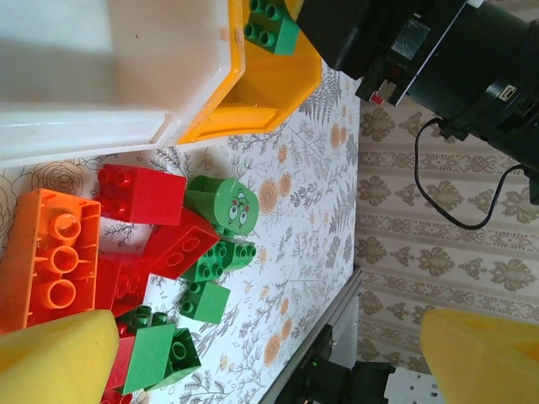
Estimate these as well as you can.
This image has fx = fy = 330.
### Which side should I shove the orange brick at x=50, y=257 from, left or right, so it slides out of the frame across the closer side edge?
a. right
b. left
a. right

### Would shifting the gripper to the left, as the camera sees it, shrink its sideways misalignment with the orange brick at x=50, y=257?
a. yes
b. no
a. yes

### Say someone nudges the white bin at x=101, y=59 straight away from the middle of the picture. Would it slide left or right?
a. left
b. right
a. left

